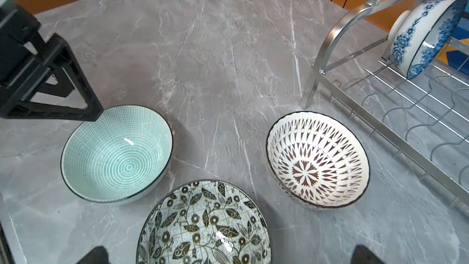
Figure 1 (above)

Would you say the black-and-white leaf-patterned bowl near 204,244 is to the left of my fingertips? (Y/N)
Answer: Y.
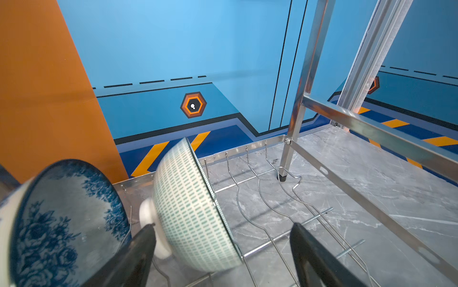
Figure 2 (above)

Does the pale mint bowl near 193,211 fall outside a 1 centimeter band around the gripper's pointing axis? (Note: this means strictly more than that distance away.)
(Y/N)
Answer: Y.
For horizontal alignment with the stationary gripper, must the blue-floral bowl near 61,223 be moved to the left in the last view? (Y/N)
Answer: N.
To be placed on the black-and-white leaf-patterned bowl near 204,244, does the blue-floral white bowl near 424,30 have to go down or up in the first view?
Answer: down
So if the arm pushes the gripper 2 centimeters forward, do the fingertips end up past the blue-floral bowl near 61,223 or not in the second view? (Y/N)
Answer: N.
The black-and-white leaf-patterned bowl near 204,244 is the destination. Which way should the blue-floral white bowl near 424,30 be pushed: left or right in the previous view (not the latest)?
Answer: left
